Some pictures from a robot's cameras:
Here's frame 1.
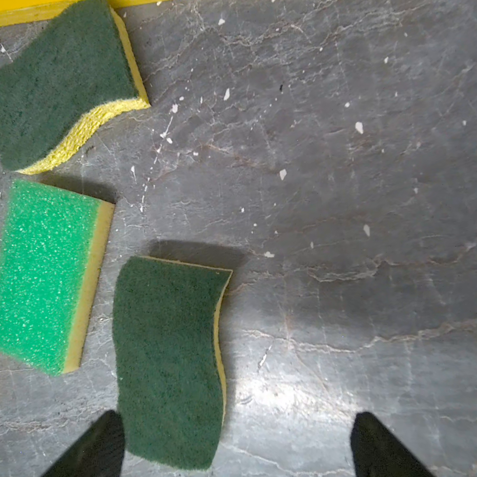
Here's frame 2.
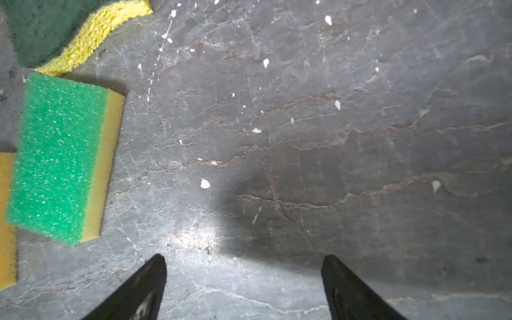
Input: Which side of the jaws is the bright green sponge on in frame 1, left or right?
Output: Left
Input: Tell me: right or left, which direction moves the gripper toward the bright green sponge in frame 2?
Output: Left
